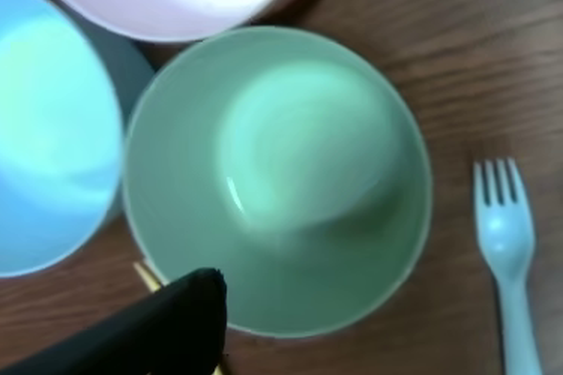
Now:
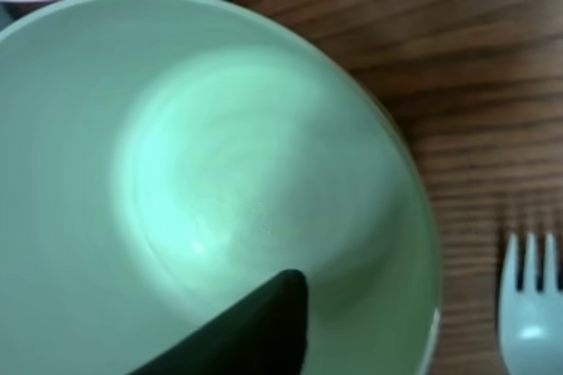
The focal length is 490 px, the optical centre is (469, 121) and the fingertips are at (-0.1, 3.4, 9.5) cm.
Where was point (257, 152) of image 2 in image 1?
[310, 129]
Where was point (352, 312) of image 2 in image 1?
[367, 235]
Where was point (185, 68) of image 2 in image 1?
[267, 76]
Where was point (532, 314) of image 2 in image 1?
[497, 221]
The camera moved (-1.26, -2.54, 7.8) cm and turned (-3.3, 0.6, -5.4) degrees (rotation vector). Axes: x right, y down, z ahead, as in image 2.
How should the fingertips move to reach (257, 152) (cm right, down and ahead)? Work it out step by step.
Match in image 1: (310, 129)
Lens distortion: small
With the camera's turn undone = (310, 129) rotated by (3.3, -0.6, 5.4) degrees = (305, 85)
Shift in y = 85 - 152 = -67 px
Pixels from centre = 85 - 121 = -36 px
Depth = (focal length * move down - pixels from centre * move ahead) / shift = (490 * (-2.54) - (-36) * 7.8) / (-67) = (-1244.6 - (-280.8)) / (-67) = -963.8 / (-67) = 14.4 cm
Right of the camera = (x - centre x) * depth / focal length = (257 - 469) * 14.4 / 490 = -6.2 cm
Down from the camera = (y - centre y) * depth / focal length = (152 - 121) * 14.4 / 490 = 0.9 cm
Offset = (right, down, depth) - fingertips = (-6.2, 0.9, 14.4) - (-0.1, 3.4, 9.5) = (-6.1, -2.5, 4.9) cm
Is that point where the fingertips would close? no
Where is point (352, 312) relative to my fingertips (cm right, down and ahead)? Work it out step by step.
Match in image 1: (367, 235)
Lens distortion: small
With the camera's turn undone = (367, 235) rotated by (3.3, -0.6, 5.4) degrees = (354, 196)
Shift in y = 196 - 312 = -116 px
Pixels from centre = 196 - 121 = 75 px
Depth = (focal length * move down - pixels from centre * move ahead) / shift = (490 * (-2.54) - 75 * 7.8) / (-116) = (-1244.6 - 585) / (-116) = -1829.6 / (-116) = 15.8 cm
Right of the camera = (x - centre x) * depth / focal length = (352 - 469) * 15.8 / 490 = -3.8 cm
Down from the camera = (y - centre y) * depth / focal length = (312 - 121) * 15.8 / 490 = 6.2 cm
Offset = (right, down, depth) - fingertips = (-3.8, 6.2, 15.8) - (-0.1, 3.4, 9.5) = (-3.7, 2.8, 6.3) cm
Is that point where the fingertips would close? no
